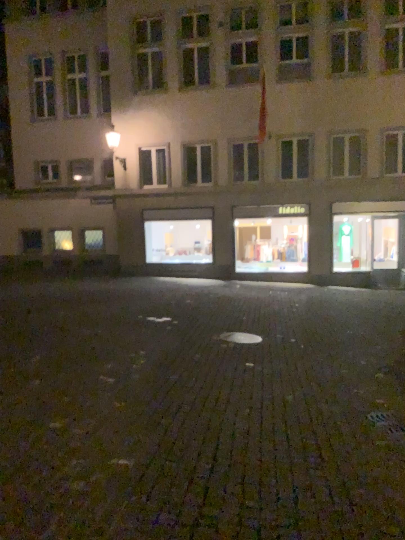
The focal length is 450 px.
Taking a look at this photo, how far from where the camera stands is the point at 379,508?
2779 millimetres

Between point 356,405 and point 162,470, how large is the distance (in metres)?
2.37

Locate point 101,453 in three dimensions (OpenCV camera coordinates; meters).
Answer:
(-0.75, 1.41, 3.36)

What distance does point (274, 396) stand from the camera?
483cm

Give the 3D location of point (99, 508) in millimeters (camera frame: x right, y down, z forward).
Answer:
(-609, 1453, 2688)

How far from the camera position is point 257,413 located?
4328mm

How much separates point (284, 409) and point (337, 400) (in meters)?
0.66

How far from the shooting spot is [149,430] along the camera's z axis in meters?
3.83

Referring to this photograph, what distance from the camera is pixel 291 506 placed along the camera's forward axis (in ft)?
9.11

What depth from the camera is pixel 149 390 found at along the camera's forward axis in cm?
488

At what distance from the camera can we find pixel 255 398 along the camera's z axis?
4.75 m

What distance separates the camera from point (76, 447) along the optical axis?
3.44 m

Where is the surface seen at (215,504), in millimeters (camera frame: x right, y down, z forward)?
(84, 1479, 2785)

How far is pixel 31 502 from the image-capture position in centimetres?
271
